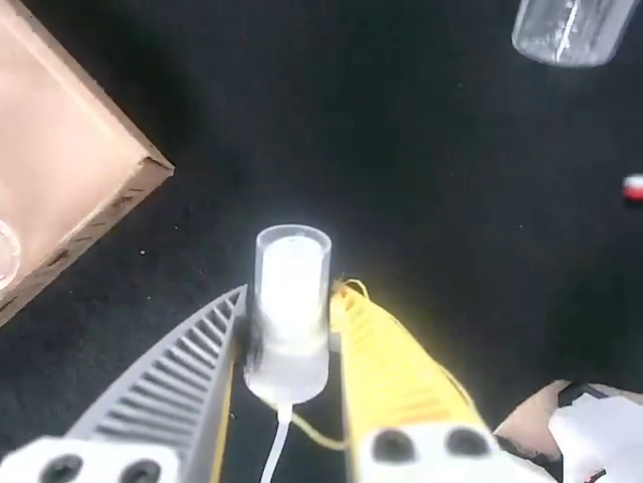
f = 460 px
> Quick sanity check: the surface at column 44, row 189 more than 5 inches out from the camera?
yes
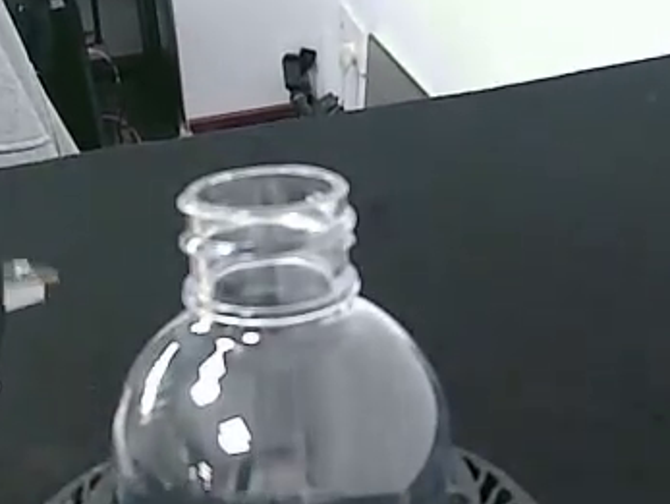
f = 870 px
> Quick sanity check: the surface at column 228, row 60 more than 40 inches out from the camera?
yes
